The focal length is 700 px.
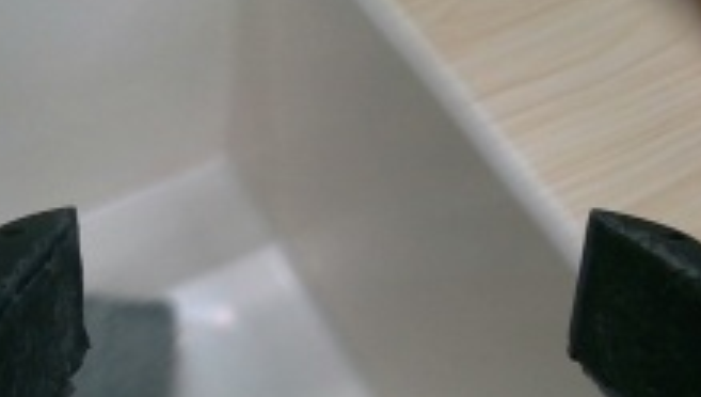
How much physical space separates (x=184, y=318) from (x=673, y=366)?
0.208 meters

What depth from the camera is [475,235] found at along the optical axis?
0.628ft

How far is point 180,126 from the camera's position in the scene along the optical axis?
0.907 feet

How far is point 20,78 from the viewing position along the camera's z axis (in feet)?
0.702

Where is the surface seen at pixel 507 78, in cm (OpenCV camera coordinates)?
(7.7, -6.0, 35.8)

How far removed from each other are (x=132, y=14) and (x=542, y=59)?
0.733 feet

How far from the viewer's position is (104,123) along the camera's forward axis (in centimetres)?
25.0

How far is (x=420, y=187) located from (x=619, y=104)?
0.200 metres

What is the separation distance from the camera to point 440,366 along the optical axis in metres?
0.223

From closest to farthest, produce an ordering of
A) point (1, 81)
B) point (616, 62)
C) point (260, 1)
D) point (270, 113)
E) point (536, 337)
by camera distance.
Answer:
point (536, 337) < point (1, 81) < point (260, 1) < point (270, 113) < point (616, 62)

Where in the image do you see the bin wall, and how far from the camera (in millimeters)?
(360, 209), 233 millimeters

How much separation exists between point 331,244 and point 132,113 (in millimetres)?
89

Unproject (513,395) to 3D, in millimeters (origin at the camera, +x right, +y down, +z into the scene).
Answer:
(45, 55, 199)

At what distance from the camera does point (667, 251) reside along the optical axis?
0.085 meters

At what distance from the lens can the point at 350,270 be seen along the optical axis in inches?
9.86

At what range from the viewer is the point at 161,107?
0.860 ft

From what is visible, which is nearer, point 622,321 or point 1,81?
point 622,321

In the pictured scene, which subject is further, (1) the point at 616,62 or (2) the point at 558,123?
(1) the point at 616,62
